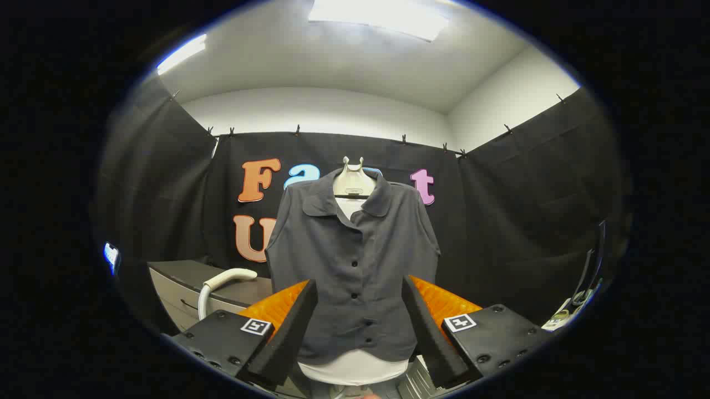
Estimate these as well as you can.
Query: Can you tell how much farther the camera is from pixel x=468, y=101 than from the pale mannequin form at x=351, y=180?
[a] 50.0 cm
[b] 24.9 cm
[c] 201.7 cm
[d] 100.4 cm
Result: d
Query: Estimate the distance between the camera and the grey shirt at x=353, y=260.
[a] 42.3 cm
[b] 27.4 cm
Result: a
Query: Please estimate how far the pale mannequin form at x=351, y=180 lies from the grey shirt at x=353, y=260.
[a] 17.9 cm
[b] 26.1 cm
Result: b
